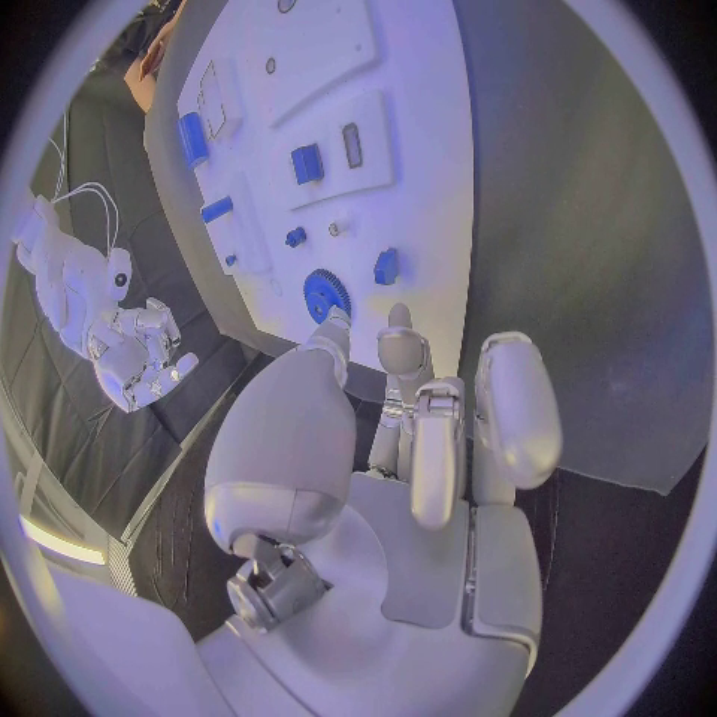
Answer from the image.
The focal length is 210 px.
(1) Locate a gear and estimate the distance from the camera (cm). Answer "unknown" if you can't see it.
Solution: (324,293), 20 cm
